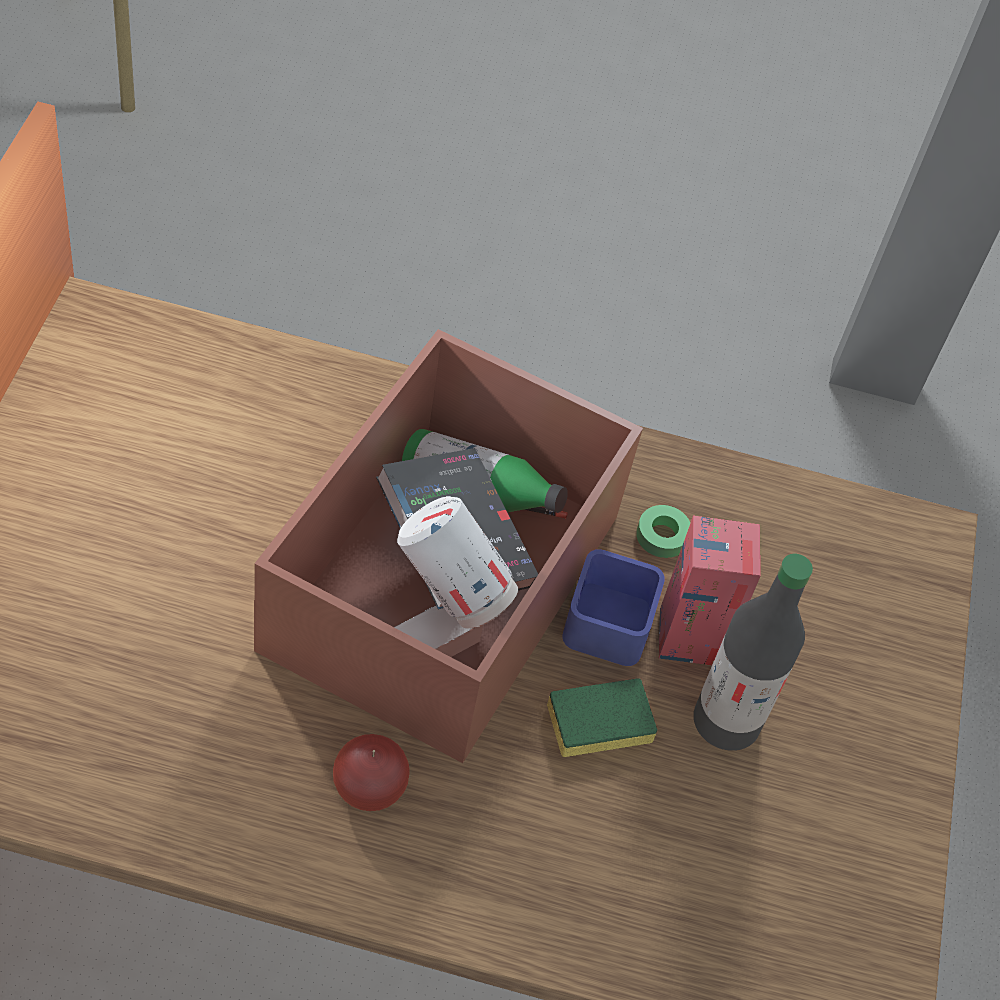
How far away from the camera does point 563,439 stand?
197.0 centimetres

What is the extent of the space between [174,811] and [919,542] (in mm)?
931

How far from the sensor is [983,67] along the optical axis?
102.77 inches

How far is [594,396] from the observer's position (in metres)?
3.132

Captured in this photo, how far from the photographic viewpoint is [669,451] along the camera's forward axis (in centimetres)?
210.9

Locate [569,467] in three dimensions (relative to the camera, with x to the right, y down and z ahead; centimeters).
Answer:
(8.1, -3.8, 200.0)

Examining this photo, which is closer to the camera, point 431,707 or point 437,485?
point 431,707

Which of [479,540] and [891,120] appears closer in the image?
[479,540]

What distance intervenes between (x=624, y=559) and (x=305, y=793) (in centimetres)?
43.9

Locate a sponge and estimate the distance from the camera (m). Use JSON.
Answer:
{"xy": [601, 717], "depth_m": 1.845}

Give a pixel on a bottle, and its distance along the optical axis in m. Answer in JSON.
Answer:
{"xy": [754, 661], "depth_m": 1.728}

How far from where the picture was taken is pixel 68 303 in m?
2.136

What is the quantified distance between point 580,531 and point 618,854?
339 millimetres

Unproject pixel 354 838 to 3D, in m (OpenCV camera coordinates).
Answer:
(-0.148, 0.345, 1.759)

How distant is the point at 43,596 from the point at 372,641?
0.401 meters

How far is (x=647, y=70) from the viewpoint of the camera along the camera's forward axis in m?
3.693

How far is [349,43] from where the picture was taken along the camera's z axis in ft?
11.910

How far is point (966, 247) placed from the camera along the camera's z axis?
2888 mm

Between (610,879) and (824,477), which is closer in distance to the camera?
(610,879)
